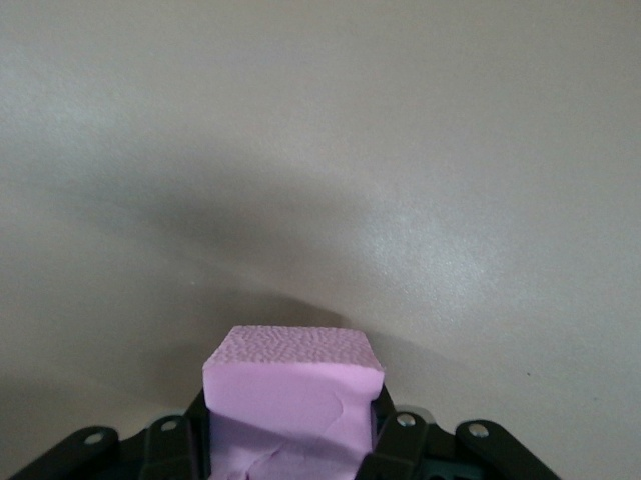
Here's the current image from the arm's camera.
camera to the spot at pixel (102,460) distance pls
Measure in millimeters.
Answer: 101 mm
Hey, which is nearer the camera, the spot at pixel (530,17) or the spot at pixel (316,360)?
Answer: the spot at pixel (316,360)
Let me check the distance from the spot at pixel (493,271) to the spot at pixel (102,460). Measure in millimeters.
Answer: 180 mm
